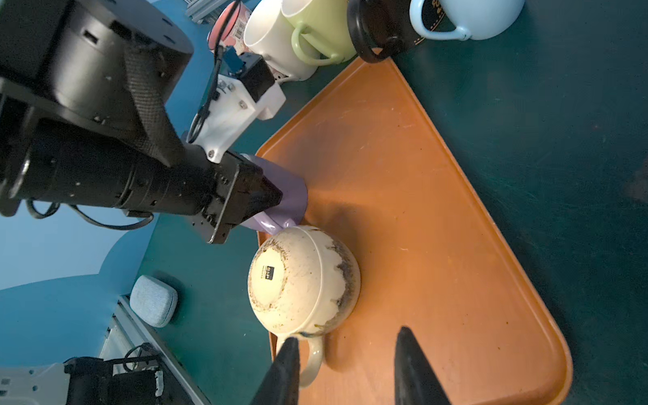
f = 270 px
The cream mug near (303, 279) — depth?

about 0.232 meters

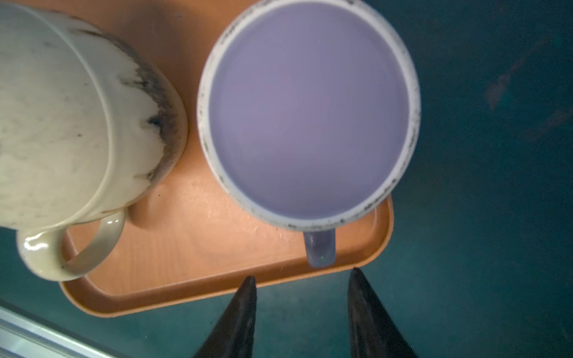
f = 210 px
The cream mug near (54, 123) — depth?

about 0.079 meters

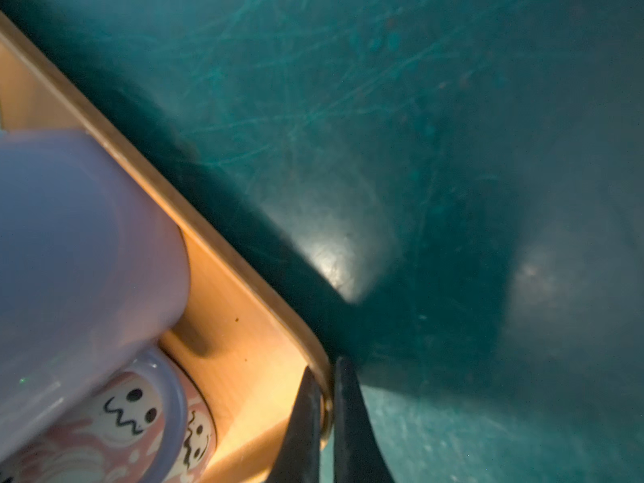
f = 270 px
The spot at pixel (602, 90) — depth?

about 0.051 meters

